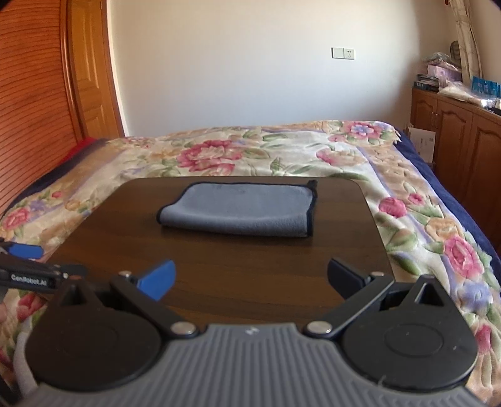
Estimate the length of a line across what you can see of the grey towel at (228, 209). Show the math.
Physical span ~ 29.4 cm
Edge pixels: (160, 209), (312, 209)
Apparent span = 312 - 160 = 152 px
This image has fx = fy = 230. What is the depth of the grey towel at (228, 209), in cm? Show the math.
Distance = focal length * physical span / apparent span = 230 * 29.4 / 152 = 44.5 cm
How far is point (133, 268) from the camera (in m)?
0.34
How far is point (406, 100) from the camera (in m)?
1.37
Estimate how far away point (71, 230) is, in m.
0.47
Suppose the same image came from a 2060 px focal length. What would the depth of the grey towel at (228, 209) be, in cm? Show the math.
Distance = focal length * physical span / apparent span = 2060 * 29.4 / 152 = 398.4 cm
